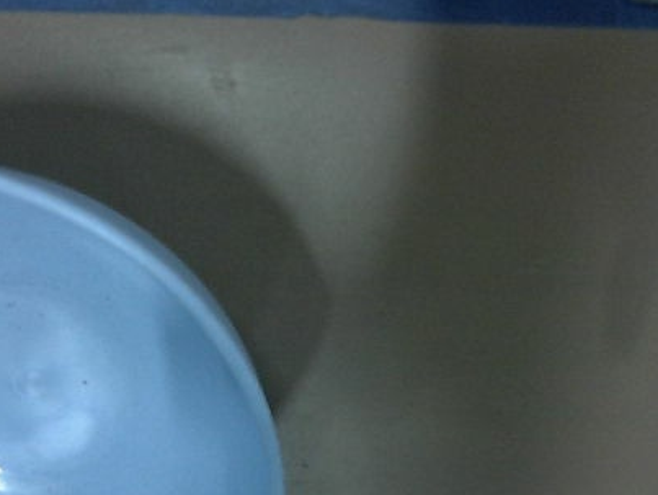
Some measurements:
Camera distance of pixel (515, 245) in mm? 183mm.
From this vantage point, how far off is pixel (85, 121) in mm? 172mm.
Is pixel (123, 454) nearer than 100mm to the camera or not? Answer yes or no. No.
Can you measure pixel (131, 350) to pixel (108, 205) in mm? 36mm.
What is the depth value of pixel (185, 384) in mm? 183mm.
